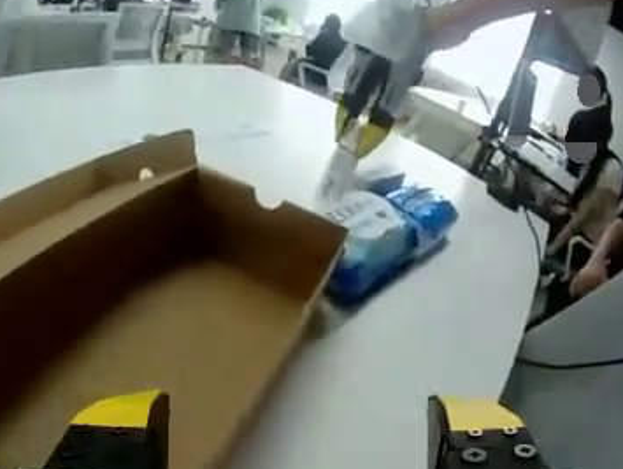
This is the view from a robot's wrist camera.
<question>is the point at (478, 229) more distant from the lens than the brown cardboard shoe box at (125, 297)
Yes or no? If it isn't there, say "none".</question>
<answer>Yes.</answer>
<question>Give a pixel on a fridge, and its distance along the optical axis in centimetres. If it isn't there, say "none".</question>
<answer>none</answer>
